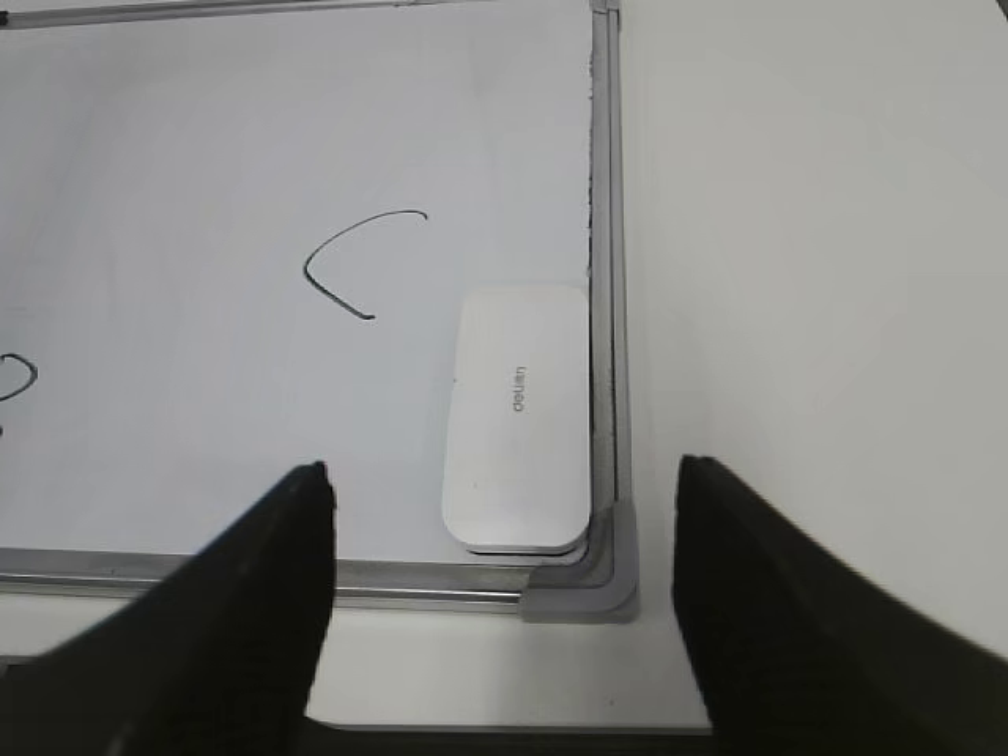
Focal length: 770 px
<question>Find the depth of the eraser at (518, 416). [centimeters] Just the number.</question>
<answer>35.8</answer>
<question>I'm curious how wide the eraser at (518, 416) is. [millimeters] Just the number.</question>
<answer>65</answer>
